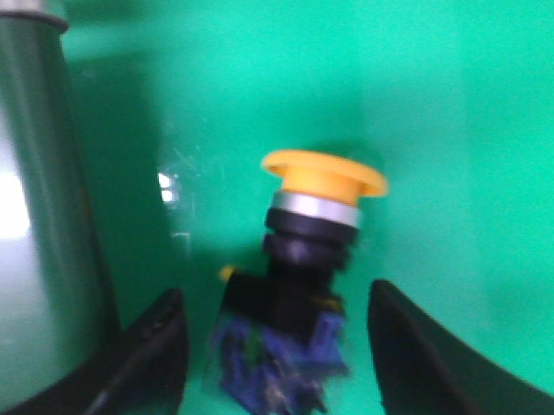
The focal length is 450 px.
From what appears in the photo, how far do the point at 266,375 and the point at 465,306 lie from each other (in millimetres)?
92

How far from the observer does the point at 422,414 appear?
0.083 metres

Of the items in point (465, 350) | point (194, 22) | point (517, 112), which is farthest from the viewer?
point (517, 112)

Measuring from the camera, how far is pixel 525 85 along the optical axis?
0.573ft

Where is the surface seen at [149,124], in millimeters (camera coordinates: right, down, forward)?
(-44, -28, 154)

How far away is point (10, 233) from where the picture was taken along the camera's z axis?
0.300 ft

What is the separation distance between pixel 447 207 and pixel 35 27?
0.146 m

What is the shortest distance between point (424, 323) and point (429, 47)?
0.115 m

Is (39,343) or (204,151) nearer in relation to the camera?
(39,343)

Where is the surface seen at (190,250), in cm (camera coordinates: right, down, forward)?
(-3.1, 1.5, 16.0)

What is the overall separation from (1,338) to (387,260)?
0.126 meters

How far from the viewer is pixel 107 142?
153 millimetres

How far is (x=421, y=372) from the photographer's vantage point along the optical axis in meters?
0.083

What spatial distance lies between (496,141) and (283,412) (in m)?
0.125

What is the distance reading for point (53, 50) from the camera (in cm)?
9.7

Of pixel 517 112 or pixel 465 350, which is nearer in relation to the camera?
pixel 465 350

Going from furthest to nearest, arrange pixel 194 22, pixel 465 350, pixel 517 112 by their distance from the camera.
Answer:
pixel 517 112 → pixel 194 22 → pixel 465 350

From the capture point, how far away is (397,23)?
0.165m

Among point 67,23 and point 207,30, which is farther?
point 207,30

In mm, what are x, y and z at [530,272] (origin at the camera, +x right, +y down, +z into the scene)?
(100, 25, 182)

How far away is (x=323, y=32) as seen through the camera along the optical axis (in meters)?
0.161

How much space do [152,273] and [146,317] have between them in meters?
0.064

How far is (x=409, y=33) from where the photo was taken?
16.6cm
